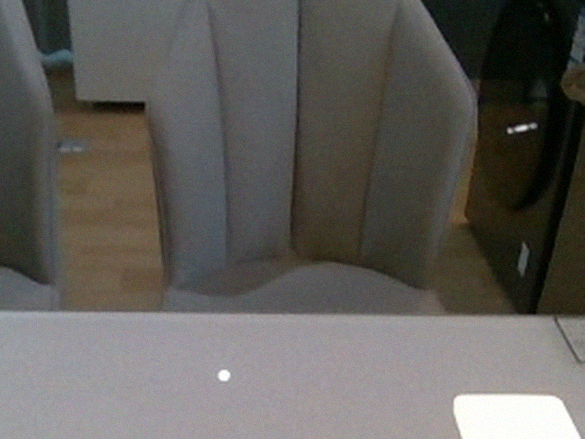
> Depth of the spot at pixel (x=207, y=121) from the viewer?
1.25 m.
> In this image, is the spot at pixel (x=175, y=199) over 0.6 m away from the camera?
Yep.
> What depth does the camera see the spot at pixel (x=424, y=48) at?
1.22 m.
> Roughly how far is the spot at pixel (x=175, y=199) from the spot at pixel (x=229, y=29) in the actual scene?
0.25 m.
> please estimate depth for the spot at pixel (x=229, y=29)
1.23 m.
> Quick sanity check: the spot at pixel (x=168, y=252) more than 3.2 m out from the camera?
Nope.
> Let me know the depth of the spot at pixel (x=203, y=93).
1.24 m.
